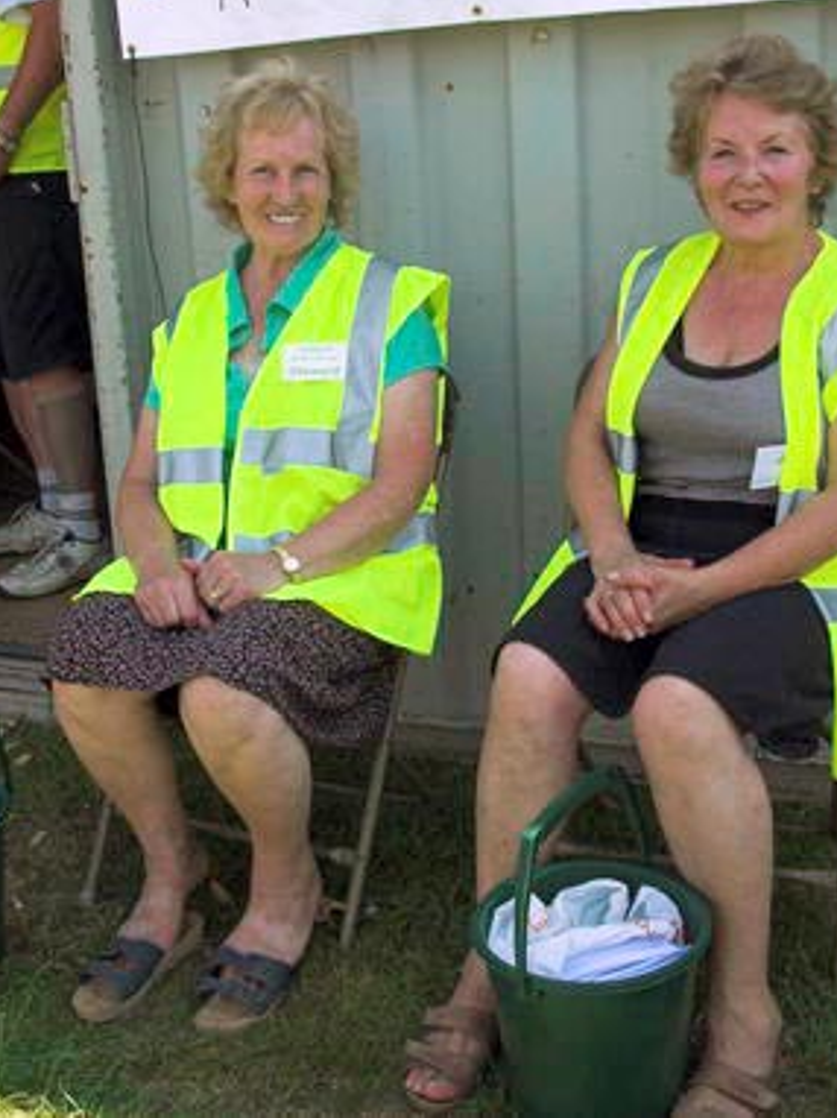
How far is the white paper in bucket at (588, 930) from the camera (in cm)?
237.5
